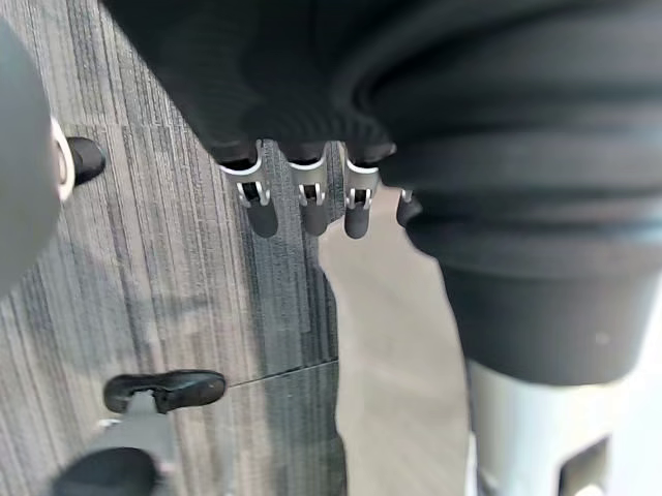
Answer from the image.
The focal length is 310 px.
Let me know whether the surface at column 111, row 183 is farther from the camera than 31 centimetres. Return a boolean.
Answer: True
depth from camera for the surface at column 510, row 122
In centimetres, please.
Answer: 4.8 centimetres
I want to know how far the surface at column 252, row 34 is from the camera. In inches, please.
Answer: 2.1 inches
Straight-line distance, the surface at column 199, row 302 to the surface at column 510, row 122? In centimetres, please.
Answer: 63.4 centimetres
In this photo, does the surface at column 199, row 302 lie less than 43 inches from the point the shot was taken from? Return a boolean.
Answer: True
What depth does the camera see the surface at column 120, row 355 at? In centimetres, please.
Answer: 56.8 centimetres
